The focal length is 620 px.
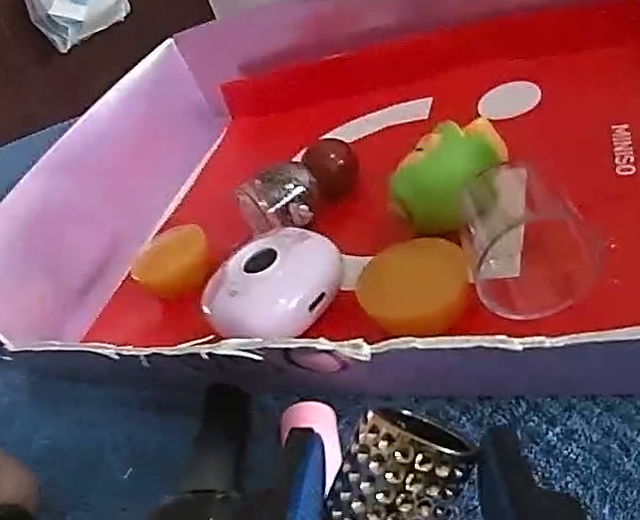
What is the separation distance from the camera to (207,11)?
1537 millimetres

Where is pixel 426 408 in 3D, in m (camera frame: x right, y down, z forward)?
(0.031, 0.044, 0.174)

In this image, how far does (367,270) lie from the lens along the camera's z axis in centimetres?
20.8

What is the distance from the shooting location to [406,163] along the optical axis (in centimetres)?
22.0

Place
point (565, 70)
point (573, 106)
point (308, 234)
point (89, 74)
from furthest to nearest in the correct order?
1. point (89, 74)
2. point (565, 70)
3. point (573, 106)
4. point (308, 234)

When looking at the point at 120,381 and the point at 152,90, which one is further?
the point at 152,90

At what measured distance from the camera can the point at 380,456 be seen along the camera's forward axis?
0.11 m

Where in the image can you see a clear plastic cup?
(531,246)

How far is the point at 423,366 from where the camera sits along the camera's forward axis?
0.15 m

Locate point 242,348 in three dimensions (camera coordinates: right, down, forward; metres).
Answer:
(-0.022, 0.024, 0.168)

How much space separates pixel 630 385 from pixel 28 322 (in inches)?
10.16

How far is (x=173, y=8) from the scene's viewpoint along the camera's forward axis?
4.622ft

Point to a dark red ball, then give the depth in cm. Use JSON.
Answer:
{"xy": [332, 167], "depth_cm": 26.8}

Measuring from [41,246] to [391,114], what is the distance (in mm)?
194

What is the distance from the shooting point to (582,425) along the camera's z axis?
14.9 centimetres

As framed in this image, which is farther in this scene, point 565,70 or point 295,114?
point 295,114

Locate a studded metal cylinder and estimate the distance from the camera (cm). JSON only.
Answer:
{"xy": [397, 494], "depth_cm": 11.0}

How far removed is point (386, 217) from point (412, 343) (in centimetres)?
11.5

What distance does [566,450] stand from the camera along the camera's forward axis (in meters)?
0.15

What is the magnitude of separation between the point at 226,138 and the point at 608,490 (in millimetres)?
305
